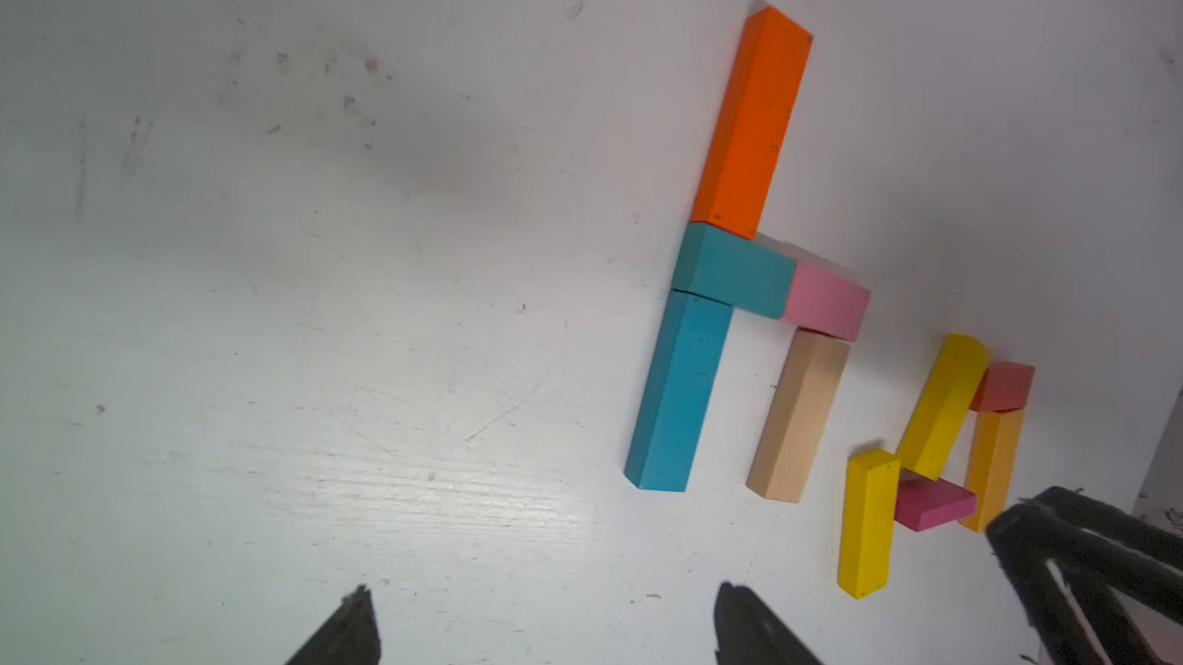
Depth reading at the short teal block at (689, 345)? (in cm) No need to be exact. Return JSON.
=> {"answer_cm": 22}
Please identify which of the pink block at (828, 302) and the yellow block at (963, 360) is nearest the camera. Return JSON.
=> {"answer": "pink block"}
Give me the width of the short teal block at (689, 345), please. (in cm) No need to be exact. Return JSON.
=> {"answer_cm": 3}
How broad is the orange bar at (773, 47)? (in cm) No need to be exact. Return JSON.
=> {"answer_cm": 3}
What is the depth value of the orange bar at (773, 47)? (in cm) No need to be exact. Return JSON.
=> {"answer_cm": 20}
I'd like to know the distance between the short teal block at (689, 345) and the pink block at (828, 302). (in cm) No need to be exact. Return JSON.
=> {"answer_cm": 9}
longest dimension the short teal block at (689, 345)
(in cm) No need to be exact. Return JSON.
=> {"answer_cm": 9}
